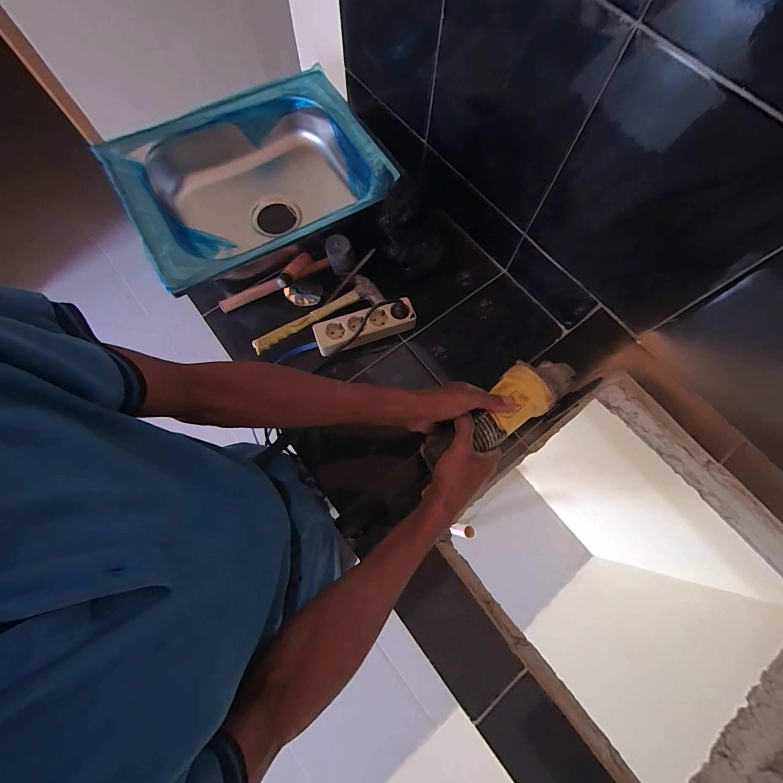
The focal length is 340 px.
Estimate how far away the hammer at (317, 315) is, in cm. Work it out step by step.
Opposite edges: (251, 345), (378, 288)
Real span across the view ≈ 27.6 cm
Span in the image = √((378 − 251)² + (345 − 288)²) = 139 px
Distance = focal length × real span ÷ span in the image = 340 × 27.6 ÷ 139 = 67.5 cm
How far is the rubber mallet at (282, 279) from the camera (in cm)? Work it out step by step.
Opposite edges: (219, 307), (349, 242)
Real span across the view ≈ 29.1 cm
Span in the image = √((349 − 219)² + (307 − 242)²) = 145 px
Distance = focal length × real span ÷ span in the image = 340 × 29.1 ÷ 145 = 68.2 cm
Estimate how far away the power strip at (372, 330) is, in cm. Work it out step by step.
Opposite edges: (315, 341), (414, 310)
Real span across the view ≈ 20.5 cm
Span in the image = √((414 − 315)² + (341 − 310)²) = 104 px
Distance = focal length × real span ÷ span in the image = 340 × 20.5 ÷ 104 = 67.0 cm
